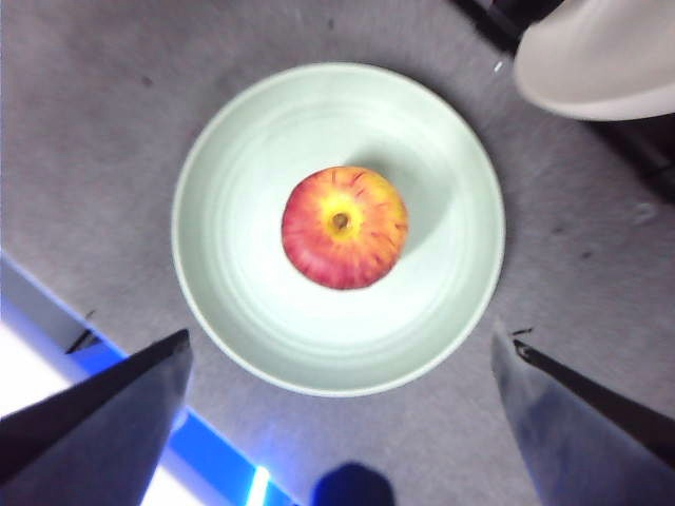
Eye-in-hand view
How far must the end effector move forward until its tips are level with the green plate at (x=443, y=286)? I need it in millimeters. Something like 161 millimeters.
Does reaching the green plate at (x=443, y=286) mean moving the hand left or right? The answer is right.
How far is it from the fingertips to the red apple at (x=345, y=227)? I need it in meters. About 0.114 meters from the red apple at (x=345, y=227).
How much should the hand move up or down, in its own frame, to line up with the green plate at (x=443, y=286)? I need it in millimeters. Move 59 millimeters down.
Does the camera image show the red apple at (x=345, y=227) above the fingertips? Yes.
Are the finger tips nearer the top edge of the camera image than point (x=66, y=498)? Yes.
